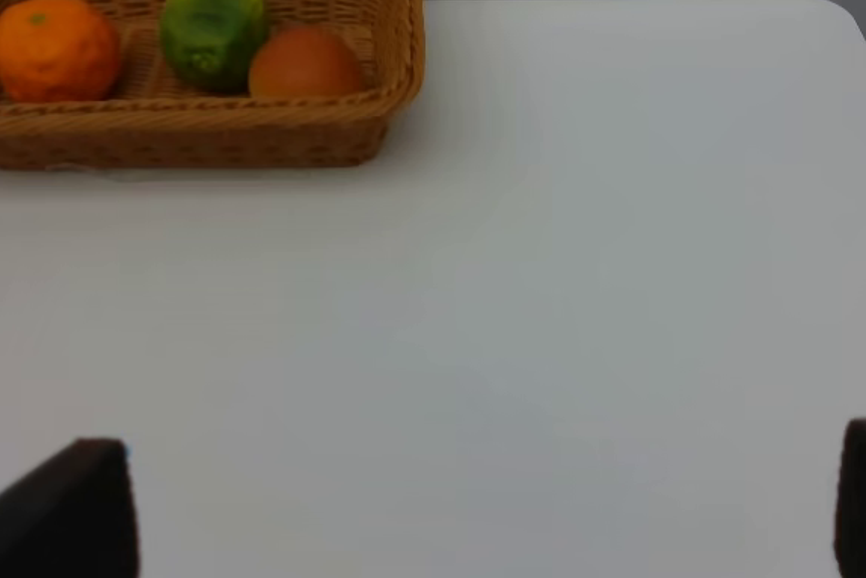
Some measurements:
Relative to the gripper, the tan basket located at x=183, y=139 is on the left.
Looking down the gripper's axis, the fingertips are behind the tan basket by 16.0 inches.
